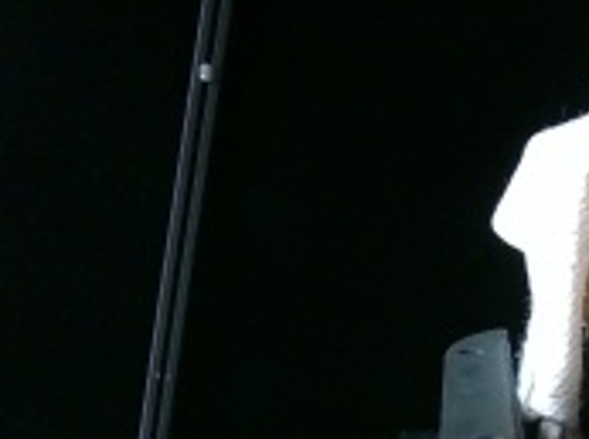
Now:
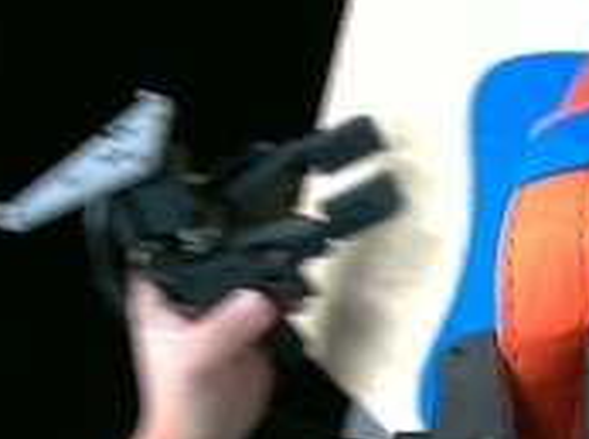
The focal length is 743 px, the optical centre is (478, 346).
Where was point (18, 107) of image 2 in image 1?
[324, 405]
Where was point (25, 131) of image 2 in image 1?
[329, 424]
